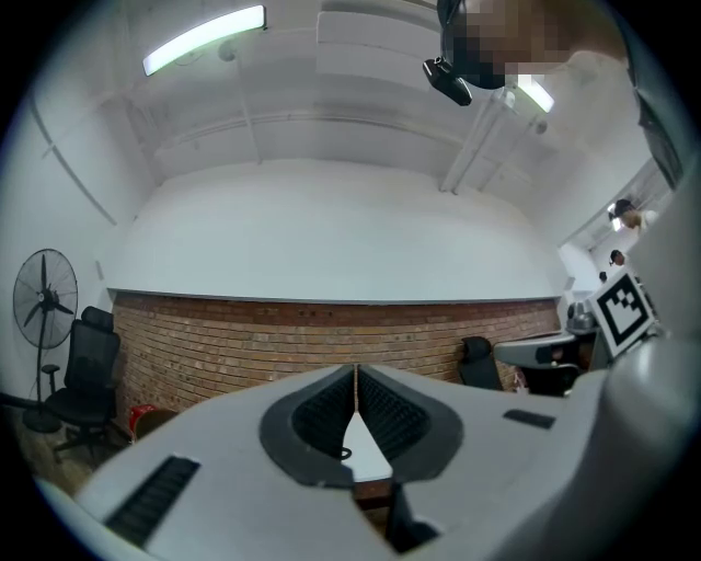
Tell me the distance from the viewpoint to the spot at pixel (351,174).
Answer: 154 centimetres
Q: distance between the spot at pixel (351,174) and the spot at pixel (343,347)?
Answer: 162 centimetres
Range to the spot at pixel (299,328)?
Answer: 101 centimetres
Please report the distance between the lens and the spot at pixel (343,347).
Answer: 99 centimetres
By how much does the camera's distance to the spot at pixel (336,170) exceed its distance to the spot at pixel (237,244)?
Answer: 49 centimetres
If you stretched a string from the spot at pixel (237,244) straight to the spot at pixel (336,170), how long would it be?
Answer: 123 centimetres
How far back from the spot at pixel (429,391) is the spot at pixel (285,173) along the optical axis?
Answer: 139 centimetres
